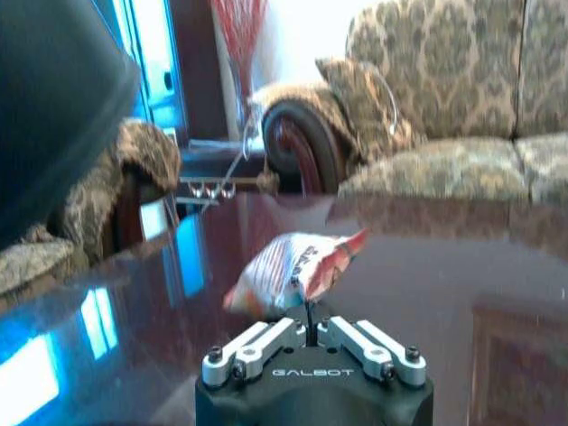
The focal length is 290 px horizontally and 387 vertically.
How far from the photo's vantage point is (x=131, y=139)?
870 mm

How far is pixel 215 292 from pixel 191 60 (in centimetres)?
210.0

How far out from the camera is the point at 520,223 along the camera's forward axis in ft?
1.236

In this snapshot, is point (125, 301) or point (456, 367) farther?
point (125, 301)

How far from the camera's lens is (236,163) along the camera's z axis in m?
1.330

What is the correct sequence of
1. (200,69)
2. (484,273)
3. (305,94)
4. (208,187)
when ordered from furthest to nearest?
1. (200,69)
2. (208,187)
3. (305,94)
4. (484,273)

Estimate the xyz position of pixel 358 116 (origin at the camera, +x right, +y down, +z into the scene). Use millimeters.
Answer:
(280, -269, 1094)

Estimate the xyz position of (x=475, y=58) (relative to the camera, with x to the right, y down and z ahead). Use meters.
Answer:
(0.798, -0.484, 1.207)

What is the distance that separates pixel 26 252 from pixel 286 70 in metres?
1.671

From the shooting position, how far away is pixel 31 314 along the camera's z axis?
1.100 feet

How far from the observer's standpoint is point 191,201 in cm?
161.0

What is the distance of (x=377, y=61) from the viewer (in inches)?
55.46

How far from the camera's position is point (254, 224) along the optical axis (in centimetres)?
50.1

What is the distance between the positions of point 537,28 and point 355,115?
0.748 m

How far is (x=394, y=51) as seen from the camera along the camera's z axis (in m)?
1.373

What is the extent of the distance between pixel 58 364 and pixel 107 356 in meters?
0.044

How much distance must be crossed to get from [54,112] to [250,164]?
1.121 m

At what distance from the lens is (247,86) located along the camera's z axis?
81.19 inches

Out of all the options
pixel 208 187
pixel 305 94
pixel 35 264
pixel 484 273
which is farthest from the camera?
pixel 208 187

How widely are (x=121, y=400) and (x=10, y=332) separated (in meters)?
0.193

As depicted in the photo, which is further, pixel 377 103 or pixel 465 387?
pixel 377 103

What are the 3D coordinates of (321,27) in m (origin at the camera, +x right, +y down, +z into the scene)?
(0.234, -0.878, 1.854)

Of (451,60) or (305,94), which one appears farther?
(451,60)
